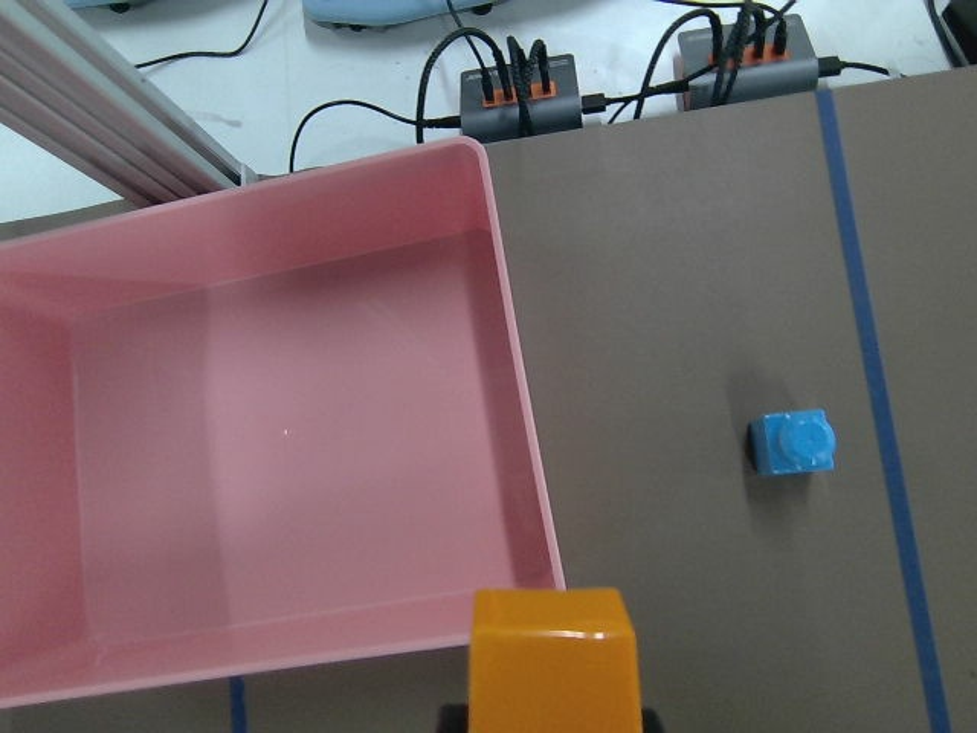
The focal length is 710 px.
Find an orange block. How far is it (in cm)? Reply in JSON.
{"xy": [550, 658], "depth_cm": 13.7}
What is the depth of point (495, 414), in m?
0.432
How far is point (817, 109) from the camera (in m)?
0.436
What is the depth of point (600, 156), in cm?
45.2
